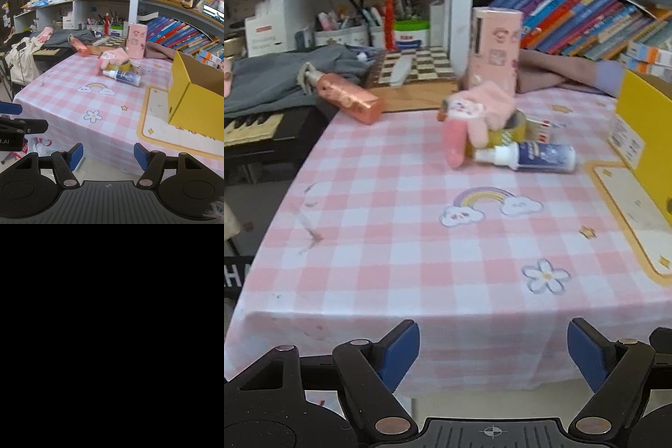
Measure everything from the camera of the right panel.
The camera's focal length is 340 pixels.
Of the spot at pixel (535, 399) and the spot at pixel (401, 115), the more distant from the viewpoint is the spot at pixel (535, 399).
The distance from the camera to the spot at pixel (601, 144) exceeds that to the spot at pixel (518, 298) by 20.2 cm.
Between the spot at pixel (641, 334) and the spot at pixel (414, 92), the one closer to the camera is the spot at pixel (641, 334).
